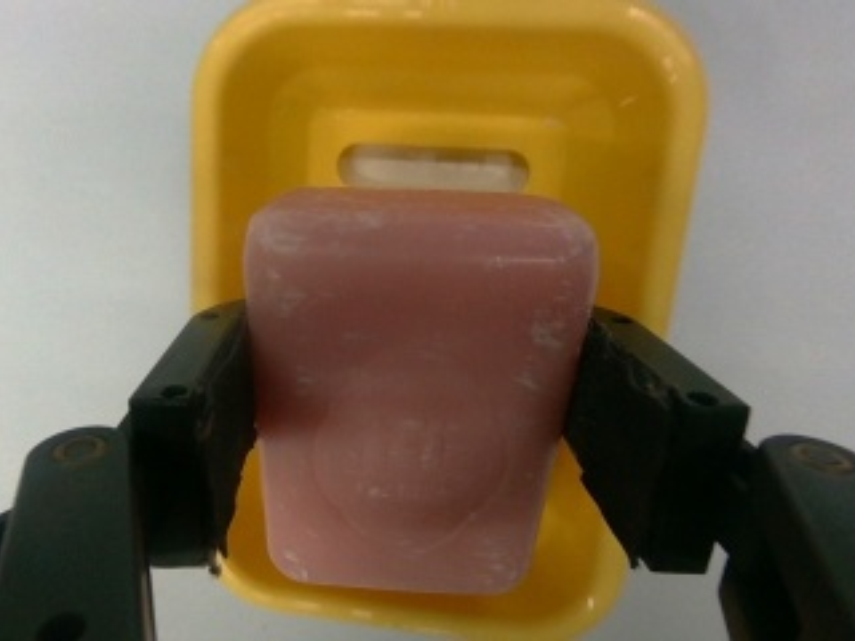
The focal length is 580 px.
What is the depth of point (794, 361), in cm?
13.9
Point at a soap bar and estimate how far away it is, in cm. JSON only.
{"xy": [418, 287], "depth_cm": 7.6}
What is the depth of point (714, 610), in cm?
15.6
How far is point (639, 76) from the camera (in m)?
0.101
